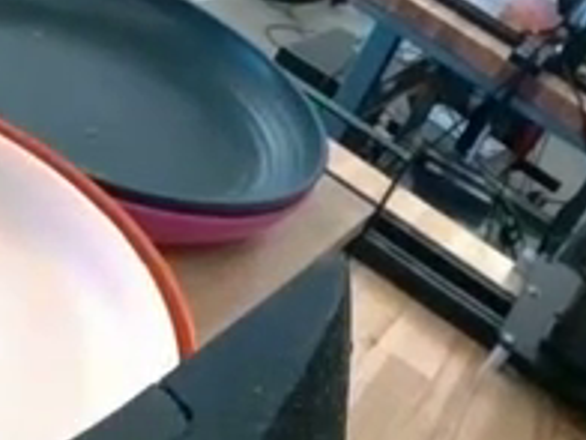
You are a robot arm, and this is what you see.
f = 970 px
how much behind the spot at (207, 258) is the spot at (402, 73)
Measure in cm. Roughly is fine.
Answer:
Roughly 181cm farther from the camera.
What's the length of the vector from the spot at (207, 258) to the spot at (297, 214) in cm? Roughly is fine.
Answer:
Approximately 8cm.
Work out how far the spot at (142, 432) is from the camera's viewpoint. Measure in cm. Roughly is fine.
Answer:
The camera is 7cm from the spot at (142, 432).
